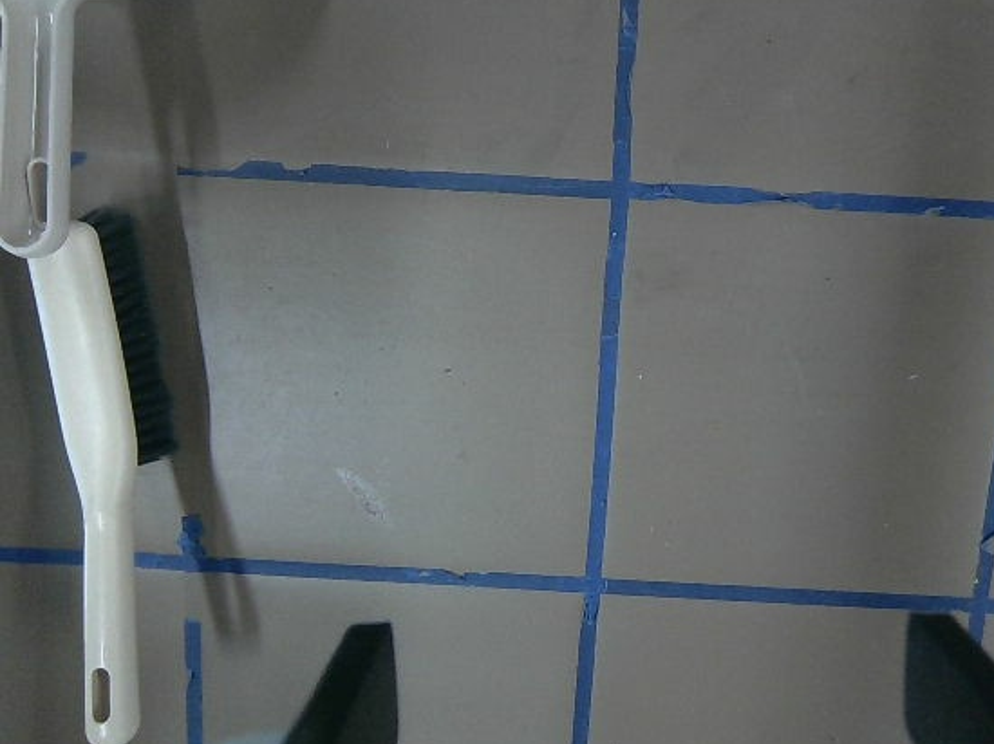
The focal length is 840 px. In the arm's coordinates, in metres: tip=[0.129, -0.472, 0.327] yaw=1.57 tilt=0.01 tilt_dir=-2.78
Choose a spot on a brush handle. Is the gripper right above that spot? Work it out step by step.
Brush handle: pixel (69, 280)
Where the gripper would land: (606, 377)
Error right in the image ~ -0.275 m
Error up in the image ~ 0.066 m
Image right, in the arm's axes = (cos(yaw), sin(yaw)) = (cos(1.57), sin(1.57)) = (0.001, 1.000)
Image up, in the arm's axes = (-sin(yaw), cos(yaw)) = (-1.000, 0.001)
Move = error right * image right + error up * image up = -0.275 * (0.001, 1.000) + 0.066 * (-1.000, 0.001) = (-0.066, -0.275) m
Target = tip + move = (0.129, -0.472) + (-0.066, -0.275) = (0.063, -0.747) m
Distance to move = sqrt((-0.066)**2 + (-0.275)**2) = 0.283 m
Lined up (within 0.02 m)? 0.283 >= 0.02, so no
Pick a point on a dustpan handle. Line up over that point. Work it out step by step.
Dustpan handle: pixel (38, 24)
Where the gripper would land: (606, 377)
Error right in the image ~ -0.268 m
Error up in the image ~ 0.188 m
Image right, in the arm's axes = (cos(yaw), sin(yaw)) = (cos(1.57), sin(1.57)) = (0.001, 1.000)
Image up, in the arm's axes = (-sin(yaw), cos(yaw)) = (-1.000, 0.001)
Move = error right * image right + error up * image up = -0.268 * (0.001, 1.000) + 0.188 * (-1.000, 0.001) = (-0.188, -0.268) m
Target = tip + move = (0.129, -0.472) + (-0.188, -0.268) = (-0.059, -0.740) m
Distance to move = sqrt((-0.188)**2 + (-0.268)**2) = 0.327 m
Already lined up (within 0.02 m)? 0.327 >= 0.02, so no
